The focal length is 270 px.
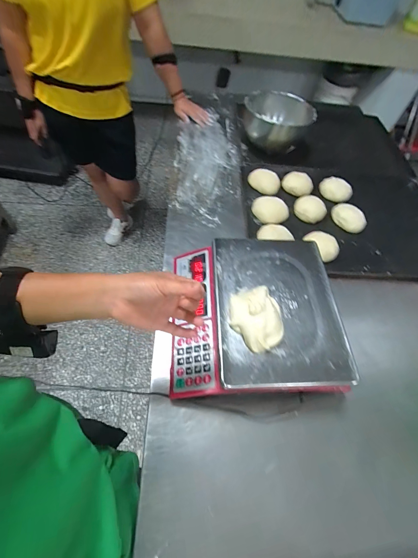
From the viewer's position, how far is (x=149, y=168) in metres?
1.975

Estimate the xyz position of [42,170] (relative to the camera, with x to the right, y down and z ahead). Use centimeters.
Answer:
(-111.6, -72.3, 179.0)

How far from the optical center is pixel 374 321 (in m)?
0.620

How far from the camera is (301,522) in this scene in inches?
16.09

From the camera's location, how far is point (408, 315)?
0.650 m

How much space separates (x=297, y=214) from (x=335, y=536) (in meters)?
0.671

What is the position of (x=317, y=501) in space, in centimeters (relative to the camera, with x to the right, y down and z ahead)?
(17.3, 35.4, 42.6)

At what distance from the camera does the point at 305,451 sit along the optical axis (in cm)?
46.2

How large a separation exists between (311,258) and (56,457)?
512mm

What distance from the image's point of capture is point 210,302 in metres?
0.514

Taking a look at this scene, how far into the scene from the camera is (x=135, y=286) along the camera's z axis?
0.301 metres

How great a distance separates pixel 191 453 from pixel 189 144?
2.910 feet

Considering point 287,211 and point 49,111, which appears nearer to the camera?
point 287,211

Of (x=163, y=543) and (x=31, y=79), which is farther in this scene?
(x=31, y=79)

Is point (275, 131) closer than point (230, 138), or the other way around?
point (275, 131)

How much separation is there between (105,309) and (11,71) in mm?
1241

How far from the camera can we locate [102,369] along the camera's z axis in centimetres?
124.0

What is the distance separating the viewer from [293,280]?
520 millimetres

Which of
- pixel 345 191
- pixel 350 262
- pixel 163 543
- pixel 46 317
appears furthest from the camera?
pixel 345 191

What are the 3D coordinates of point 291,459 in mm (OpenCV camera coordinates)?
(141, 306, 453)

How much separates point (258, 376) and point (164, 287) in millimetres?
224

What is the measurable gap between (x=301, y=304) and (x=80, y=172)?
1662 mm

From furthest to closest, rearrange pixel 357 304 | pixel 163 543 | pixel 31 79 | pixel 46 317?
pixel 31 79
pixel 357 304
pixel 163 543
pixel 46 317
